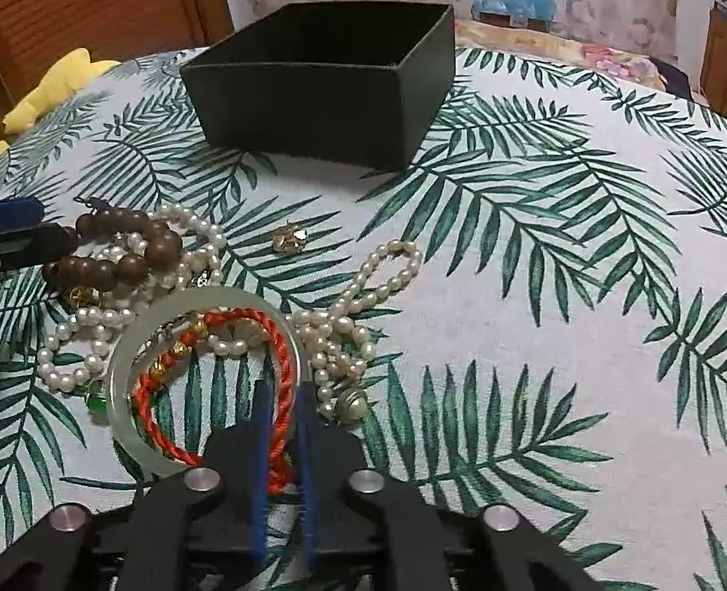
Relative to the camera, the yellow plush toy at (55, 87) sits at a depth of 53.3 centimeters.
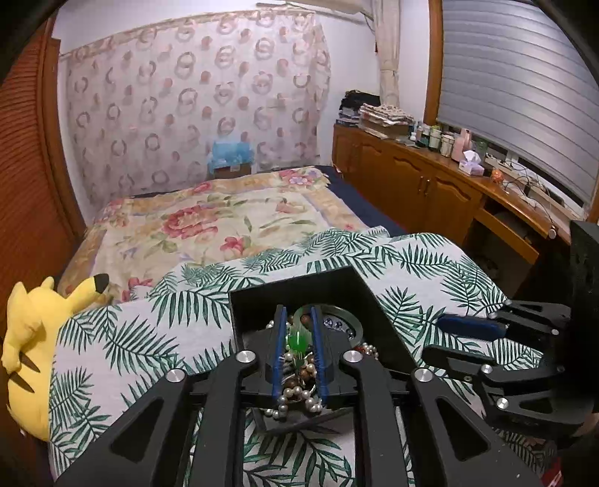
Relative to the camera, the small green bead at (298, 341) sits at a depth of 19.8 centimeters.
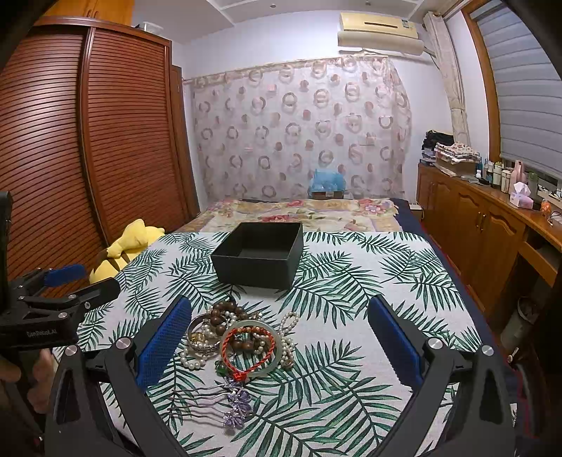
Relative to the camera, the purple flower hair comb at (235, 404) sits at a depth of 16.5 centimeters.
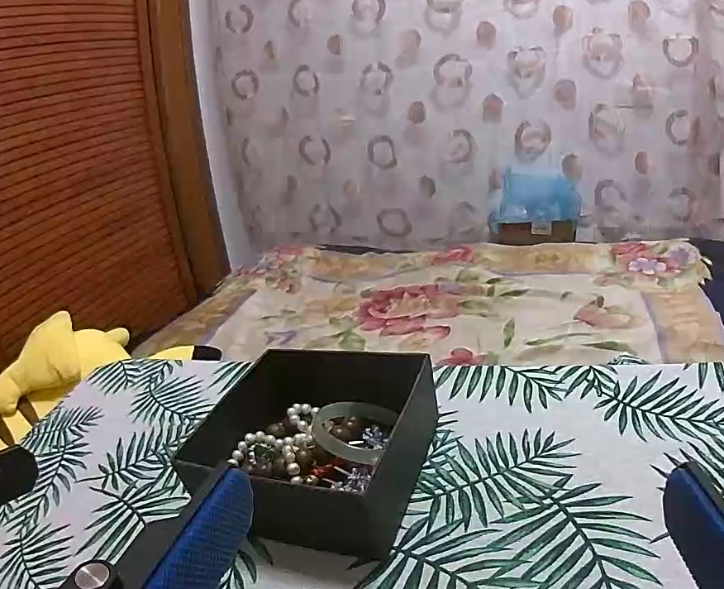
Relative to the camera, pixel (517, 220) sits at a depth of 197.1 centimeters.
